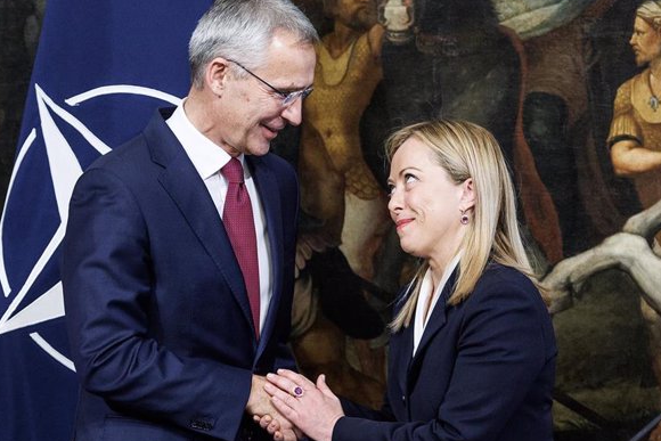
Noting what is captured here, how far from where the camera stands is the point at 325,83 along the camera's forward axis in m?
9.31

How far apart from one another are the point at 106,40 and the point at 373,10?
195cm

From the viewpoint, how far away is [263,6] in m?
6.00

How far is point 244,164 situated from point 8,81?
326 centimetres

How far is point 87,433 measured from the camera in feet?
18.9

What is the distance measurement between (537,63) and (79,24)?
2.28 metres

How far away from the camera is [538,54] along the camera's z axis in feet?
29.6

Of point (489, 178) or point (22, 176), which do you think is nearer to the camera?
point (489, 178)

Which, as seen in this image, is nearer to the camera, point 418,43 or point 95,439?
point 95,439

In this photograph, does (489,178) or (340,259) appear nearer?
(489,178)

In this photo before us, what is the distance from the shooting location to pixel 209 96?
6084mm

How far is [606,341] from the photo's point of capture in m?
9.03

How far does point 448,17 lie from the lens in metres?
9.14

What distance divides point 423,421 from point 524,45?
380 cm

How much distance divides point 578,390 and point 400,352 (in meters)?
3.37

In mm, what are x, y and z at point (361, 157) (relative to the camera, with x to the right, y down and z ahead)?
(135, -271, 9369)

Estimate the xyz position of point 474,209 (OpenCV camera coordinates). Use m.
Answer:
(0.38, -0.03, 5.64)

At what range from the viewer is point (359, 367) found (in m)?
9.47

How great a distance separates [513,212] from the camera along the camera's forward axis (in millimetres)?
5683

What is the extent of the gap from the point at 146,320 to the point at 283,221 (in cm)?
93

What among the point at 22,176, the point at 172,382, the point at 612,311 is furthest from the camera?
the point at 612,311

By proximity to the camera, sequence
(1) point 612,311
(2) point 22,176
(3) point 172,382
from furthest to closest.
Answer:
(1) point 612,311
(2) point 22,176
(3) point 172,382

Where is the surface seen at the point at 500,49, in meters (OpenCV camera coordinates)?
(0.71, -0.72, 9.09)
